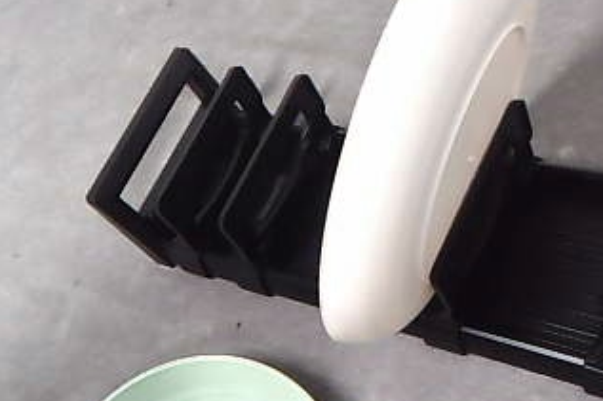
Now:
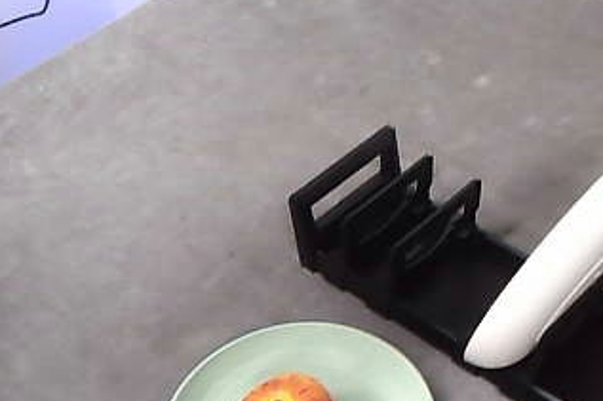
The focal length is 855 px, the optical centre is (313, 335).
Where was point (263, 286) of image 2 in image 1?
[121, 307]
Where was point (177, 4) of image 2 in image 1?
out of view
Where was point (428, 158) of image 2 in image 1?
[237, 68]
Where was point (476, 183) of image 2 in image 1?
[302, 80]
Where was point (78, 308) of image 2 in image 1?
out of view
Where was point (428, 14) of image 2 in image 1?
out of view
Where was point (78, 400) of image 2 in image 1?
out of view
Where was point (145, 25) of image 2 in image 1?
out of view
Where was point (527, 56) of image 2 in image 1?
out of view
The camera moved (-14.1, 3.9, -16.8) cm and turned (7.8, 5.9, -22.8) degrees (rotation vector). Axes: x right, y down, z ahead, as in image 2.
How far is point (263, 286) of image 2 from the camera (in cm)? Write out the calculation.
Same point in image 1: (121, 307)
Lens distortion: small
Corrected for the turn = (121, 307) rotated by (-7.8, -5.9, 22.8) degrees = (32, 329)
Shift in x = 32 - 263 = -231 px
Pixels from centre = 32 - 313 = -281 px
Depth = (focal length * move right - pixels from centre * move ahead) / shift = (855 * (-14.1) - (-281) * (-16.8)) / (-231) = (-12055.5 - 4720.8) / (-231) = -16776.3 / (-231) = 72.6 cm
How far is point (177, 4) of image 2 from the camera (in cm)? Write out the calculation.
Same point in image 1: out of view, so can't triangulate
Depth ≈ 102.3 cm
